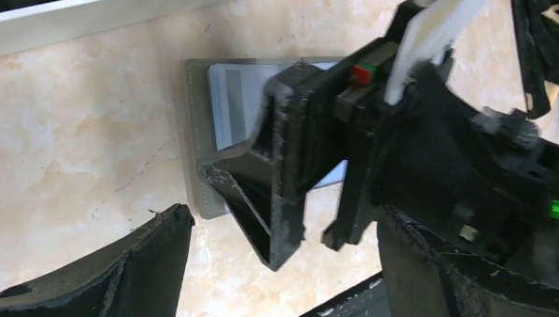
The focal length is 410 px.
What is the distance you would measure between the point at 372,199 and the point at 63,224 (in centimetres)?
17.0

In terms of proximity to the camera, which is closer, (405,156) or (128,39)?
(405,156)

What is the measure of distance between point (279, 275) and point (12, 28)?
0.778 feet

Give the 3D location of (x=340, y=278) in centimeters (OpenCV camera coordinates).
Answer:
(5.4, 10.6, 35.7)

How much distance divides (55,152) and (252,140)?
0.129 metres

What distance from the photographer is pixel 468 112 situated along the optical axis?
15.6cm

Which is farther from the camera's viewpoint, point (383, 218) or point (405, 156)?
point (405, 156)

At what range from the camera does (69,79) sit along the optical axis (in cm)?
22.5

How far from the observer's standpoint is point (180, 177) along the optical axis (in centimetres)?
26.6

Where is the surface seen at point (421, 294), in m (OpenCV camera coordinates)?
(0.035, 0.034, 0.100)

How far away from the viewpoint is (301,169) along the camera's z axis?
150 mm

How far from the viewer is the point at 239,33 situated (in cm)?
28.7

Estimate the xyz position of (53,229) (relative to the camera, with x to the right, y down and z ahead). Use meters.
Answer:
(-0.125, 0.039, 0.223)

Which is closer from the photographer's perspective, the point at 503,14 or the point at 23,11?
the point at 23,11

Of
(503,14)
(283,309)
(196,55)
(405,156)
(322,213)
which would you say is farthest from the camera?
(503,14)

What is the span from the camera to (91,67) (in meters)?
0.232

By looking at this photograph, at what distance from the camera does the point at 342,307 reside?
1.172 ft

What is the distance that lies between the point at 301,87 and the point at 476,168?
0.072 metres

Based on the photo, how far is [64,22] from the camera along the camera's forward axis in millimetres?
176

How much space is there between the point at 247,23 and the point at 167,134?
0.099m

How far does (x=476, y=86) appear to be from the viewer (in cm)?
47.9

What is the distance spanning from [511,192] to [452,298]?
0.249ft

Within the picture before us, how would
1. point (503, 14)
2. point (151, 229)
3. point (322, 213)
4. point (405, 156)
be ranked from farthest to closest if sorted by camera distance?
point (503, 14) → point (322, 213) → point (405, 156) → point (151, 229)
